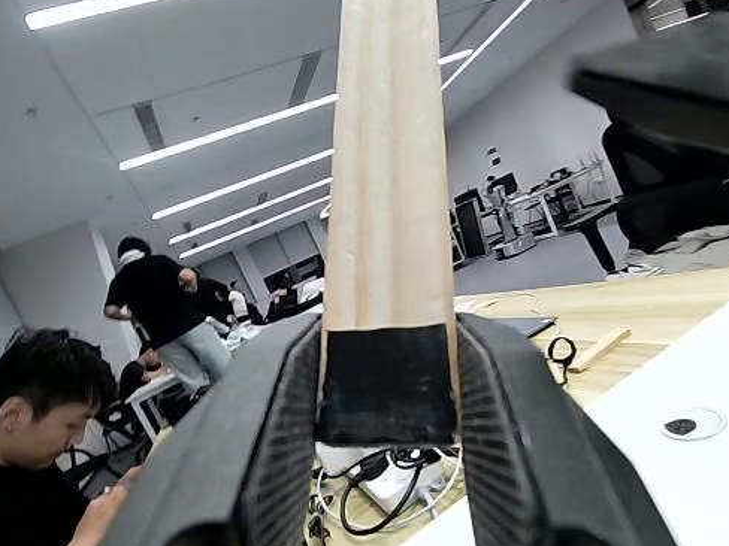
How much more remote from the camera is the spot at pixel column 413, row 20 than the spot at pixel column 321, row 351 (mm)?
About 39 mm.
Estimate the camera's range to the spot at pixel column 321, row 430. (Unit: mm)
About 91 mm.
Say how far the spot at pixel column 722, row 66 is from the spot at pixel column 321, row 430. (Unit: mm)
About 123 mm.
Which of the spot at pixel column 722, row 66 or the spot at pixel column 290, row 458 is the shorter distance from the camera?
The spot at pixel column 290, row 458.
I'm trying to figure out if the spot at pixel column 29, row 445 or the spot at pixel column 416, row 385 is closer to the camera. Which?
The spot at pixel column 416, row 385.
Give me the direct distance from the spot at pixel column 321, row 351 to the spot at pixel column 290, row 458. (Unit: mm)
About 30 mm.
